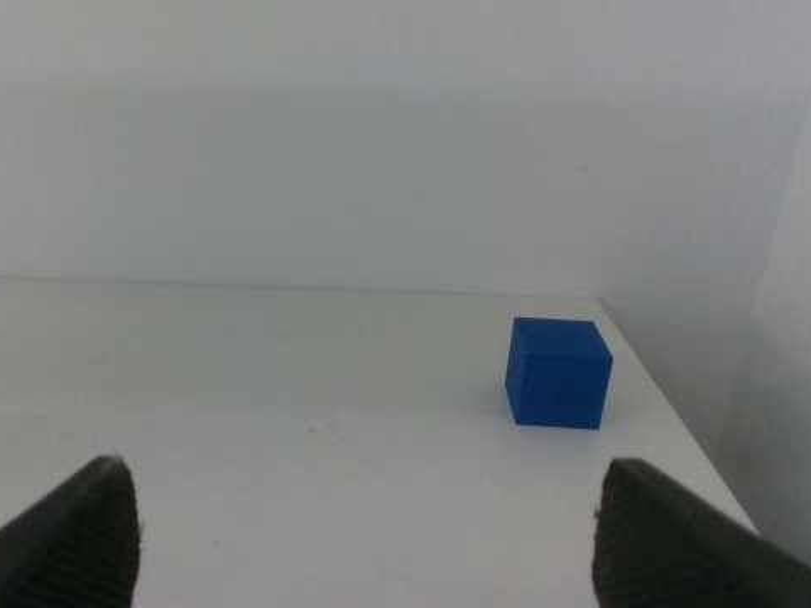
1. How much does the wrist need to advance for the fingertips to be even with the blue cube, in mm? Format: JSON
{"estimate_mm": 327}
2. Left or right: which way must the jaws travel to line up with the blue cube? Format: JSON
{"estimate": "right"}
